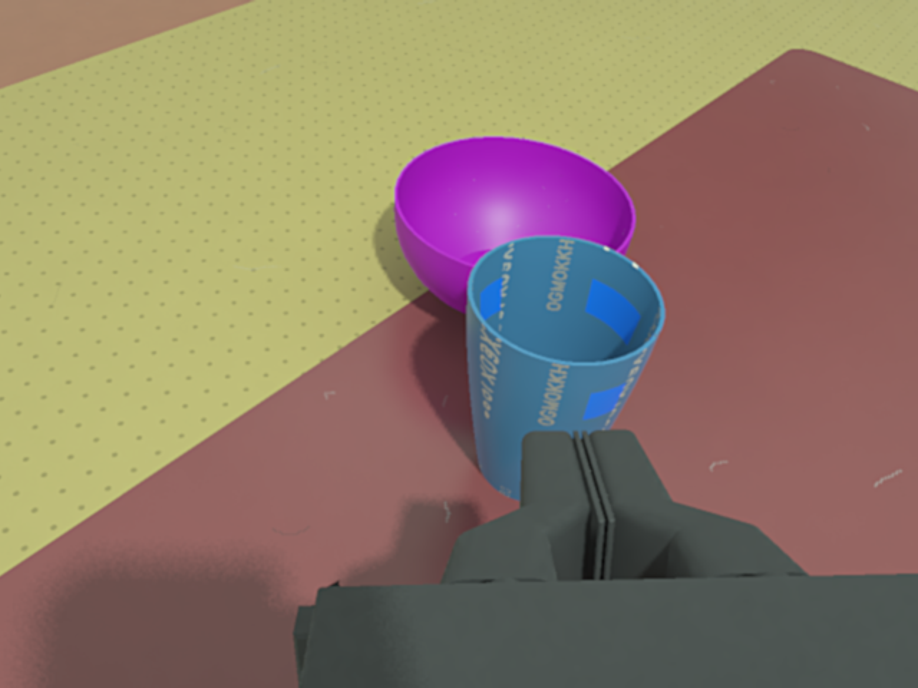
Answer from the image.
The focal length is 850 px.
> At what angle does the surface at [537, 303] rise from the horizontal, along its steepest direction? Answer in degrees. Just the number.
83
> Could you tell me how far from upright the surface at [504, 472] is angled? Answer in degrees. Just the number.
10
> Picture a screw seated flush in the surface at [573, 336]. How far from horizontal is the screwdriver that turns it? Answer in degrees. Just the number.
8
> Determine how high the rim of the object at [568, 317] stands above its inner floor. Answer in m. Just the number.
0.068
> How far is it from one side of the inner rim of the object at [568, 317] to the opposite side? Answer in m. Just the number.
0.051
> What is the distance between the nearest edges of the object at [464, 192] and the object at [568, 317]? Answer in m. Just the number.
0.018
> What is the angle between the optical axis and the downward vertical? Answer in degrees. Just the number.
46
